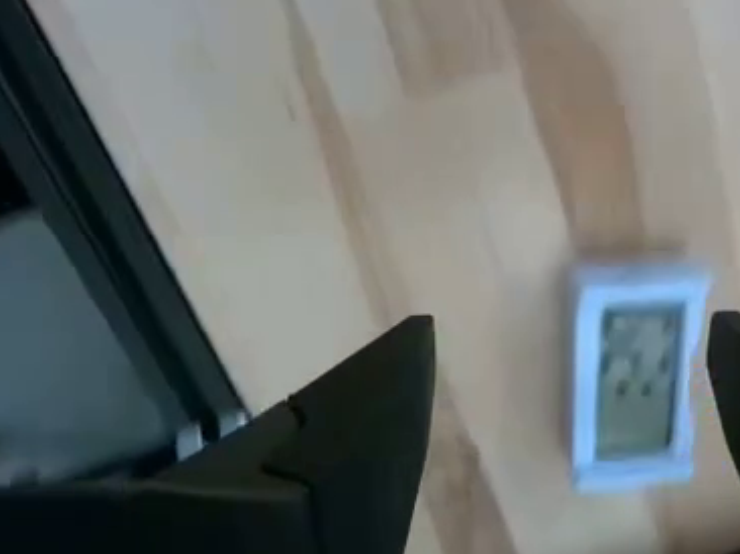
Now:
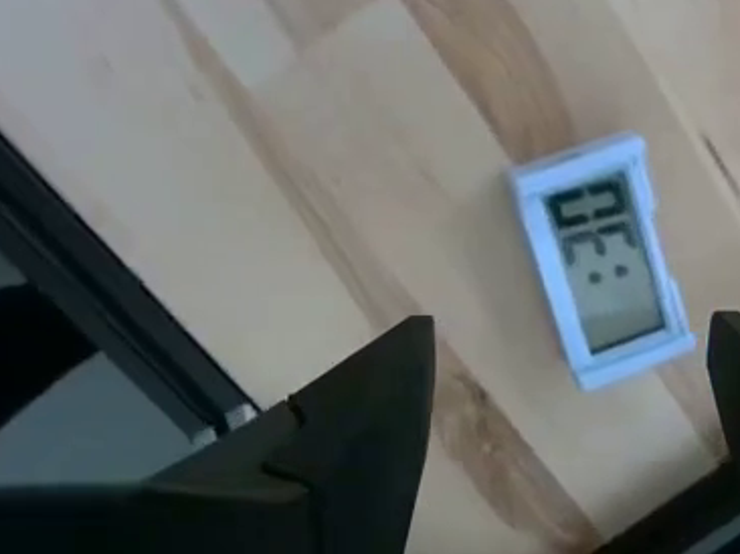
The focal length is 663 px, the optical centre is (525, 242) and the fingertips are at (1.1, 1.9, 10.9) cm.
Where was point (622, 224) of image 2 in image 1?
[663, 350]
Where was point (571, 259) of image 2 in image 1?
[606, 366]
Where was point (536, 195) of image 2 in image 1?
[598, 302]
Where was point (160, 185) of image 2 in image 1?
[219, 178]
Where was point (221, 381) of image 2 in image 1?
[218, 379]
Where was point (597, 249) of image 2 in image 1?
[632, 365]
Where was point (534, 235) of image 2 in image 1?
[581, 334]
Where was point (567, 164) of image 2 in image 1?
[637, 286]
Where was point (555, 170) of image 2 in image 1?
[623, 287]
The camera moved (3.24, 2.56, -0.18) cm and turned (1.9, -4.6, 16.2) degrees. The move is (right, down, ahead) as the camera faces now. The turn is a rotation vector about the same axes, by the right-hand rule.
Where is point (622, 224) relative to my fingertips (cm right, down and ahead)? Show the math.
Same point in image 1: (663, 350)
Lens distortion: small
Without the rotation = (663, 350) rotated by (-1.9, 4.6, -16.2) degrees = (748, 323)
Parallax in x = 748 - 622 = 126 px
Pixels from centre = 748 - 525 = 223 px
Depth = (focal length * move right - pixels from centre * move ahead) / parallax = (663 * 3.24 - 223 * (-0.18)) / 126 = (2148.12 - (-40.14)) / 126 = 2188.26 / 126 = 17.4 cm
Right of the camera = (x - centre x) * depth / focal length = (622 - 525) * 17.4 / 663 = 2.5 cm
Down from the camera = (y - centre y) * depth / focal length = (224 - 242) * 17.4 / 663 = -0.5 cm
Offset = (right, down, depth) - fingertips = (2.5, -0.5, 17.4) - (1.1, 1.9, 10.9) = (1.4, -2.4, 6.5) cm
Between the fingers? no
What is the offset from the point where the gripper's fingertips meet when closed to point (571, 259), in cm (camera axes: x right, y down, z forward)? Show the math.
Same point in image 1: (606, 366)
Lens distortion: small
Without the rotation = (606, 366) rotated by (-1.9, 4.6, -16.2) degrees = (696, 355)
Parallax in x = 696 - 571 = 125 px
Pixels from centre = 696 - 525 = 171 px
Depth = (focal length * move right - pixels from centre * move ahead) / parallax = (663 * 3.24 - 171 * (-0.18)) / 125 = (2148.12 - (-30.78)) / 125 = 2178.9 / 125 = 17.4 cm
Right of the camera = (x - centre x) * depth / focal length = (571 - 525) * 17.4 / 663 = 1.2 cm
Down from the camera = (y - centre y) * depth / focal length = (259 - 242) * 17.4 / 663 = 0.4 cm
Offset = (right, down, depth) - fingertips = (1.2, 0.4, 17.4) - (1.1, 1.9, 10.9) = (0.1, -1.5, 6.5) cm
Between the fingers? no
